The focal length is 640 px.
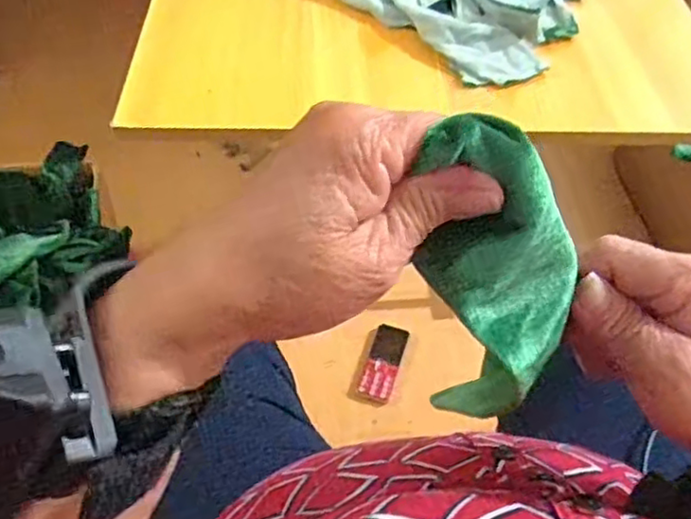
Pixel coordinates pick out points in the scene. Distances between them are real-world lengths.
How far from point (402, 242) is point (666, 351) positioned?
11.2 cm

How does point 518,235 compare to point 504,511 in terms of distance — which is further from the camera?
point 504,511

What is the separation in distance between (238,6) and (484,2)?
264 millimetres

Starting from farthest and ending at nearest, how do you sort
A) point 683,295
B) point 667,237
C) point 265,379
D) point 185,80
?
point 667,237 → point 185,80 → point 265,379 → point 683,295

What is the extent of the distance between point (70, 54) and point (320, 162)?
2.11m

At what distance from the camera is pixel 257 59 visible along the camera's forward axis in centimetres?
64.0

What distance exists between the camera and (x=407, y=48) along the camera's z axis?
64.4 cm

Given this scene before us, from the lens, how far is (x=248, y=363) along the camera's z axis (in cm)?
50.8

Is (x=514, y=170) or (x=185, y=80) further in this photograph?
(x=185, y=80)

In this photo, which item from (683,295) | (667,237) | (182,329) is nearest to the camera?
(182,329)

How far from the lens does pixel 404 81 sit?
61.5cm

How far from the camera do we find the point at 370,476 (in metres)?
0.32

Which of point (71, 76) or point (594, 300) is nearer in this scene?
point (594, 300)

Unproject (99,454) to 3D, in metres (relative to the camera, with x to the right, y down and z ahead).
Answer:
(-0.065, 0.051, 0.169)

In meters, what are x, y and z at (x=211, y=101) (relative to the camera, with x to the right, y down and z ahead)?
(-0.124, -0.146, 0.594)

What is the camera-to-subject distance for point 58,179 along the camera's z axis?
96.5cm

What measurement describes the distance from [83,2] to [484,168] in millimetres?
2102

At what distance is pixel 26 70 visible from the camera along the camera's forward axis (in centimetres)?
196.5

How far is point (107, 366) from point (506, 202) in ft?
0.43

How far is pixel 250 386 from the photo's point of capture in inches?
19.83

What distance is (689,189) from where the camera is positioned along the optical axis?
1.09 meters

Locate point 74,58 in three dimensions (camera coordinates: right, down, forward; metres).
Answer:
(-0.857, -0.635, 2.024)

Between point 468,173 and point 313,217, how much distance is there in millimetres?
52
